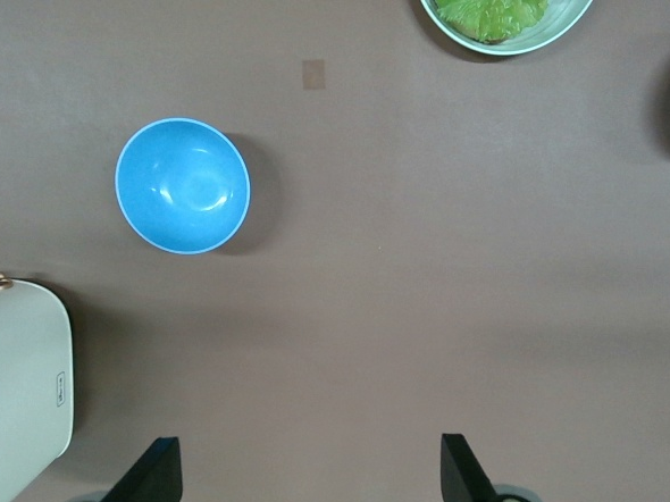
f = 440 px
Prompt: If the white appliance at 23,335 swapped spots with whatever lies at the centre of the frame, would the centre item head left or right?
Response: left

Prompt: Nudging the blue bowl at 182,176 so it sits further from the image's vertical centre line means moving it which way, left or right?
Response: left

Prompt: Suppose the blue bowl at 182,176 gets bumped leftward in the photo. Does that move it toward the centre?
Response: no

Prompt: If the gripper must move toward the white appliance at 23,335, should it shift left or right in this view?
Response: left

